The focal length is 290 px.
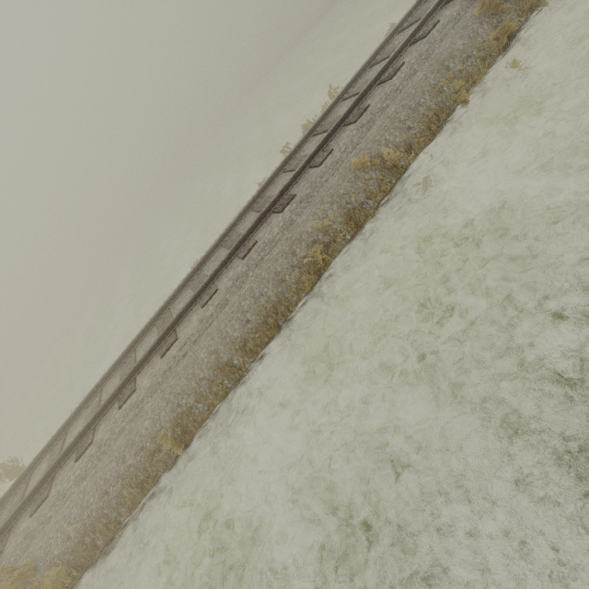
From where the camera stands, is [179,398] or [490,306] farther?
[179,398]

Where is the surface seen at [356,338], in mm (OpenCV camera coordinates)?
(1040, 732, 4930)

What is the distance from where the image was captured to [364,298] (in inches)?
211

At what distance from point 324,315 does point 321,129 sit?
19.1 ft

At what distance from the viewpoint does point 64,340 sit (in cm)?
2738

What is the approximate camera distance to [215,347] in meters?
5.64

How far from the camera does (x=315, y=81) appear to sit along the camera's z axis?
20.2 metres

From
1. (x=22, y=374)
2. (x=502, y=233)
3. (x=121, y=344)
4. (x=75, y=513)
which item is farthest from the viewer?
(x=22, y=374)

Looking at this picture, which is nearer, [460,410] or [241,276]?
[460,410]

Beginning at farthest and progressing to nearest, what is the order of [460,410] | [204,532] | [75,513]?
[75,513] > [204,532] > [460,410]

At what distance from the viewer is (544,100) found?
5203mm

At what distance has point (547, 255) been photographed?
12.0ft

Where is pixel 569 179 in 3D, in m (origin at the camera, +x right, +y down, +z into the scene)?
(3.79, -1.59, 4.06)

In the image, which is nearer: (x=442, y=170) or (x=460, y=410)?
(x=460, y=410)

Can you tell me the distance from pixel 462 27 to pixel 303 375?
8.28 metres

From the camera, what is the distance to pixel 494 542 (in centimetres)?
257

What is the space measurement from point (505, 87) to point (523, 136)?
154cm

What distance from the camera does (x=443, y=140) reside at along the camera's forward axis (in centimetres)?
585

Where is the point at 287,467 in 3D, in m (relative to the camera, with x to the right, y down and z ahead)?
(-0.10, 2.57, 4.38)

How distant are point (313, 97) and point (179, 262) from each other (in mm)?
12781

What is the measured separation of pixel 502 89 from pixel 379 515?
7718 mm

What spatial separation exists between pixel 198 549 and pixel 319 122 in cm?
1016

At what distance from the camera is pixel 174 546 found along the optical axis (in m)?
4.95
